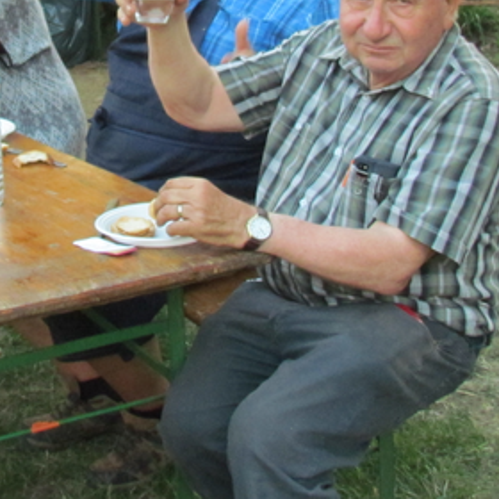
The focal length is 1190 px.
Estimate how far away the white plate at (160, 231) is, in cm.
232.4
